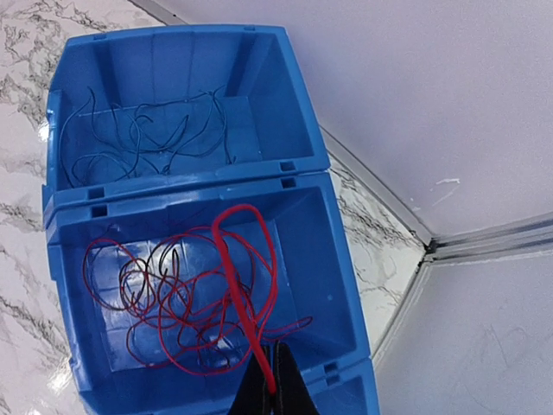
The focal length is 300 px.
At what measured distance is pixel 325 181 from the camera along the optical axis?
0.746ft

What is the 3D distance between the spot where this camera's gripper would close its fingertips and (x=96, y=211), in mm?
148

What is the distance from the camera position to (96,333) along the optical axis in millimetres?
233

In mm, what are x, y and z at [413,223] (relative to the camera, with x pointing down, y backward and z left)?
(26, -402, -211)

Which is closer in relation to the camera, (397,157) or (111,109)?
(111,109)

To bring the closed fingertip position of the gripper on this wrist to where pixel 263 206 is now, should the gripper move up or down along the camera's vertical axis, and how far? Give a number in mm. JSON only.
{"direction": "up", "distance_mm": 51}

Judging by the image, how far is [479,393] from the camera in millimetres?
207

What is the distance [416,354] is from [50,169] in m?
0.46

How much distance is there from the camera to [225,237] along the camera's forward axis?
0.30m

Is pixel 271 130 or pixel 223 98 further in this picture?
pixel 223 98

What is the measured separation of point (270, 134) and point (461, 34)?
20.8 cm

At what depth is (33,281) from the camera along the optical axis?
234 millimetres

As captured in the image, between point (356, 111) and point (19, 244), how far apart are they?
0.41 m

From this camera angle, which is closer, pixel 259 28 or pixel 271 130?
pixel 259 28

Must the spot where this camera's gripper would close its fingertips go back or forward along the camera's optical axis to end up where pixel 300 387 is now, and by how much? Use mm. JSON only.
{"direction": "back", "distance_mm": 27}

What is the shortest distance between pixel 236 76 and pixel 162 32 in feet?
0.34

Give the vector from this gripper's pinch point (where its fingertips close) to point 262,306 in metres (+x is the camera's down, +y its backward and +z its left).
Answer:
(0.052, -0.202, 0.008)

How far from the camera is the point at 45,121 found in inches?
10.70

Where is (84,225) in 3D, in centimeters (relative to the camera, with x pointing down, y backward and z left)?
(1.3, -17.6, 12.6)

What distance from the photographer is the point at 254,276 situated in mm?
303

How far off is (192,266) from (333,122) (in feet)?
0.80

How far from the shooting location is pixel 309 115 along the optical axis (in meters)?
0.23

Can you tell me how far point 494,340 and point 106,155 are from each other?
1.531ft

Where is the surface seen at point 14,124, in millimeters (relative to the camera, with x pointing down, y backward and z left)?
(-97, -258, 306)

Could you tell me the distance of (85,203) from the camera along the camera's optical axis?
16.9 cm
